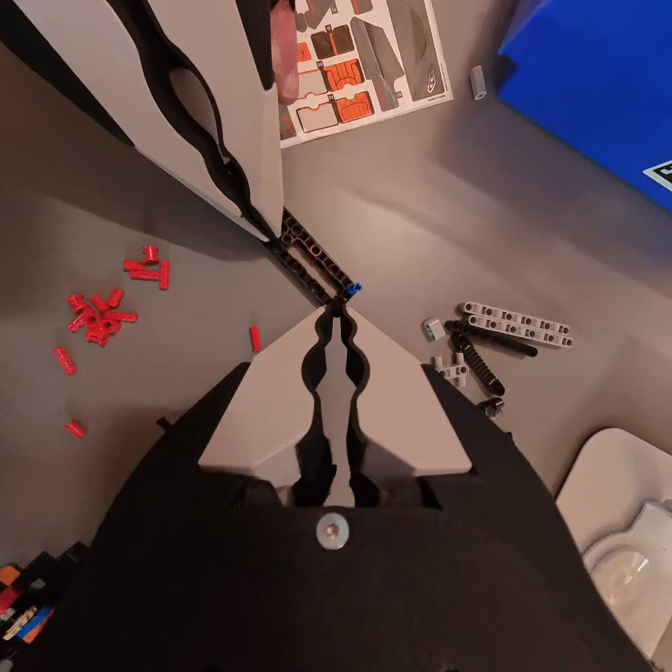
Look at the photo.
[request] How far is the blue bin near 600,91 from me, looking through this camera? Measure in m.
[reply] The range from the camera to the blue bin near 600,91 is 0.158 m.
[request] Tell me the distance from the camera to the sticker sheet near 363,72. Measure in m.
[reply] The sticker sheet near 363,72 lies at roughly 0.175 m from the camera.
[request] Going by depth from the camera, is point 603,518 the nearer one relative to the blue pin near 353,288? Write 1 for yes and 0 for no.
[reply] 0
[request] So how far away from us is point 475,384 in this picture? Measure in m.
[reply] The estimated depth of point 475,384 from the camera is 0.206 m.
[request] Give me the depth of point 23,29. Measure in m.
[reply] Looking through the camera, point 23,29 is about 0.085 m away.
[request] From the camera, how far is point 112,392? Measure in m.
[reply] Looking through the camera, point 112,392 is about 0.166 m away.
